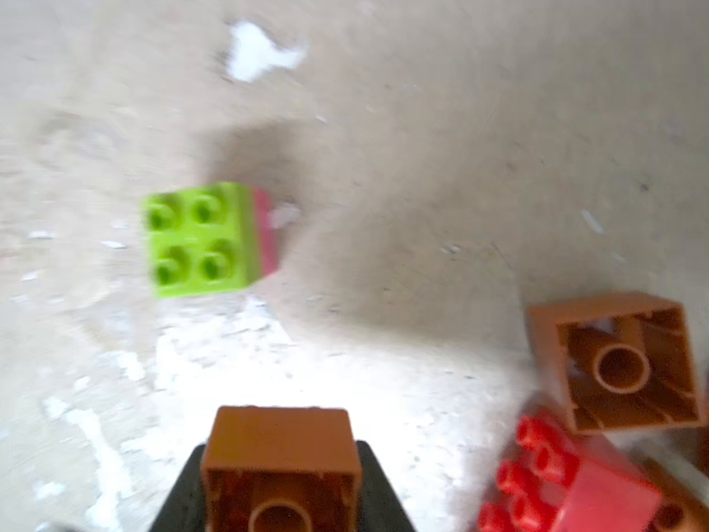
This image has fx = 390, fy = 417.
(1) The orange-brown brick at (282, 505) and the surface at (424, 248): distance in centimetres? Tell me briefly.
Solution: approx 9.5 centimeters
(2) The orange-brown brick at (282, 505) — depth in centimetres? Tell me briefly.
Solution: 8.3 centimeters or so.
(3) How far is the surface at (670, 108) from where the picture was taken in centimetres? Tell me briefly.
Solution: About 14.2 centimeters.
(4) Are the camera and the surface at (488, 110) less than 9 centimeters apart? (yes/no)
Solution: No
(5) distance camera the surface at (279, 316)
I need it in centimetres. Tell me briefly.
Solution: Close to 15.6 centimeters.
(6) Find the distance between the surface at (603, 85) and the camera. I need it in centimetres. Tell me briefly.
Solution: Estimated at 14.2 centimeters.
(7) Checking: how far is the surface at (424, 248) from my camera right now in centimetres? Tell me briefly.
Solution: 15.1 centimeters from the camera.
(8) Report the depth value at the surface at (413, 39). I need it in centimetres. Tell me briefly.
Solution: 14.3 centimeters from the camera.
